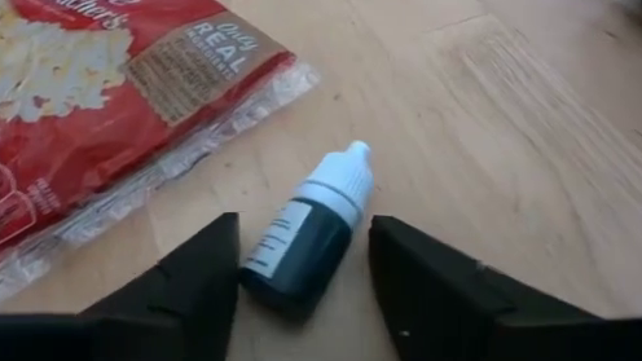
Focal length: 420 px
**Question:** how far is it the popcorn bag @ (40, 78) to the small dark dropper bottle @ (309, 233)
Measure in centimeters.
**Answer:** 9.2 centimetres

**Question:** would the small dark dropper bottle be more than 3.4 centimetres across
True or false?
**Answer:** false

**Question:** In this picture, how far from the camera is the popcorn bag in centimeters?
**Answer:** 12.6 centimetres

